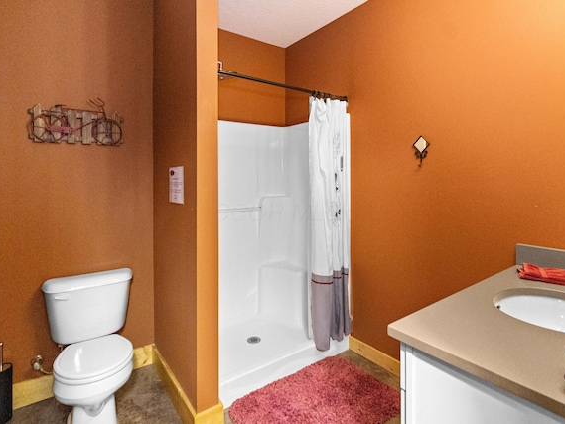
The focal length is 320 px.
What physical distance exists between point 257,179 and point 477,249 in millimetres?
1833

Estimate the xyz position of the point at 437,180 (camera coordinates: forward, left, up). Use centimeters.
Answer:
(190, -92, 19)

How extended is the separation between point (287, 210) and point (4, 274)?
210cm

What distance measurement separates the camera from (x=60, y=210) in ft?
6.44

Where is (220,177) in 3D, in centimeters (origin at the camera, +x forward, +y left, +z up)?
(273, 54, 30)

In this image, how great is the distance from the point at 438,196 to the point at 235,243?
168 cm

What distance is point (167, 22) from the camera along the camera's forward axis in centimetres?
194

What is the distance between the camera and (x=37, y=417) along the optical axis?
1797 millimetres

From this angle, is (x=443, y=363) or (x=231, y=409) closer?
(x=443, y=363)

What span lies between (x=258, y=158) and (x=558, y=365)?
2525mm

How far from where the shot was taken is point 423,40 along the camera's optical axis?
1.93 meters

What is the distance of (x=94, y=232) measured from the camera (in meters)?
2.09

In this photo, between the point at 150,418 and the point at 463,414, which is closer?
the point at 463,414

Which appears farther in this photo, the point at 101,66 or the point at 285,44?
the point at 285,44

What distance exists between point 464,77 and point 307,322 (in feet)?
6.62

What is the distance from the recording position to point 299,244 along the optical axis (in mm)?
2921

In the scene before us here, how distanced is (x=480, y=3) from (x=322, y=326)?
83.5 inches

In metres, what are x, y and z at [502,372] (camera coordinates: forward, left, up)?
(0.68, -0.47, -0.34)

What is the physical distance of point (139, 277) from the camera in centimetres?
226

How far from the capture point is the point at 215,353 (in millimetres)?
1673

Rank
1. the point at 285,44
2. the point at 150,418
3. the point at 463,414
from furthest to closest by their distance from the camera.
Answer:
the point at 285,44 → the point at 150,418 → the point at 463,414

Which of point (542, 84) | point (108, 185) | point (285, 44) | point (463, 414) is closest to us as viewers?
point (463, 414)

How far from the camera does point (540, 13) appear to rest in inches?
58.0
